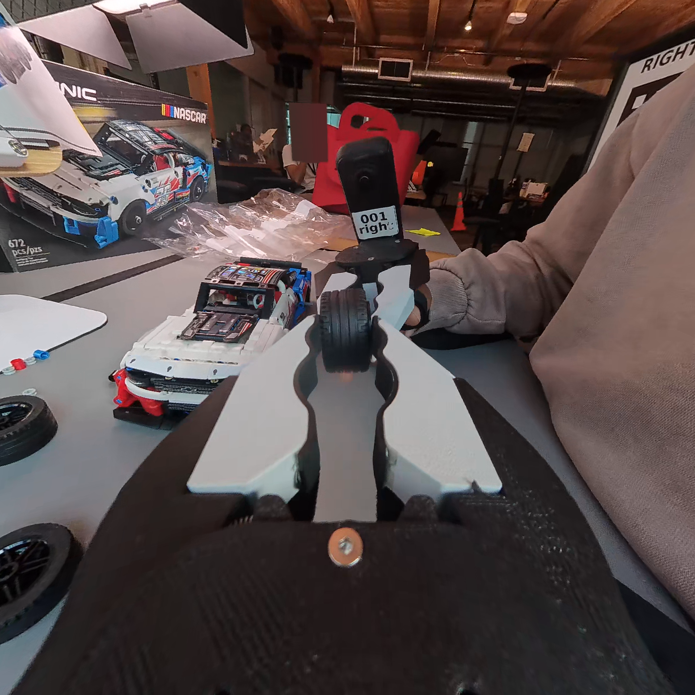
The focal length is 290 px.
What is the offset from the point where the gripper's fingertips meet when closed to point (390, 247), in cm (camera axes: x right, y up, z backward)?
(3.8, 7.6, -11.0)

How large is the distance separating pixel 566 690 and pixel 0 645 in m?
0.200

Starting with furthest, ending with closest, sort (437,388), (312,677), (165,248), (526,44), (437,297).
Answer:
(526,44) > (165,248) > (437,297) > (437,388) > (312,677)

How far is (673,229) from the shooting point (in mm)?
196

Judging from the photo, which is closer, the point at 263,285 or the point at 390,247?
the point at 390,247

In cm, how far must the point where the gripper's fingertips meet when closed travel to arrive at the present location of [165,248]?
54.7

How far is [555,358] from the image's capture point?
27.2 centimetres

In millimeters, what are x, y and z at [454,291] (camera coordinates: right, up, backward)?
(124, 65, -339)

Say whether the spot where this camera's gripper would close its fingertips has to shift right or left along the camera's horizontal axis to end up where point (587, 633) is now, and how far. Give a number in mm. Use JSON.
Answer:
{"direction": "right", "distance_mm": 34}

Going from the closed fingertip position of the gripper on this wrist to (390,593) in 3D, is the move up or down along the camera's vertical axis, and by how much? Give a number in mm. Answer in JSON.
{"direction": "down", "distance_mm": 52}

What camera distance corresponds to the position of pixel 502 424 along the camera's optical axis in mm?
79

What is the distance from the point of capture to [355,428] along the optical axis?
0.773 ft

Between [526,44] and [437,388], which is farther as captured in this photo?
[526,44]

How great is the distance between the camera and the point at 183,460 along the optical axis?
2.70 inches

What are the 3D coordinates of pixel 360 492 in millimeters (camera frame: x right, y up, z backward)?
(8, -94, -189)

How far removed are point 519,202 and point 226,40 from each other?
17.736ft

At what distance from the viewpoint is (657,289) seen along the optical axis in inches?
7.67

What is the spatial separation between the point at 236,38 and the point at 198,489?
633mm

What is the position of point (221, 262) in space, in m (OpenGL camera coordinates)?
(-0.237, 0.159, -0.550)

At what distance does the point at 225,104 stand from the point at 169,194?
578.2cm

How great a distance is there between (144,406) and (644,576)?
1.074ft

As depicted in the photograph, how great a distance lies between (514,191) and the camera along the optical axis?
477.3cm

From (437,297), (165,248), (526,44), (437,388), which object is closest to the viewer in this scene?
(437,388)

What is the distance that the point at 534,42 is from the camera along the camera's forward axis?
4748 mm

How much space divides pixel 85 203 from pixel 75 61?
0.243 meters

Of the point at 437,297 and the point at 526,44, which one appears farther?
the point at 526,44

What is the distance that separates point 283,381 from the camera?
0.093m
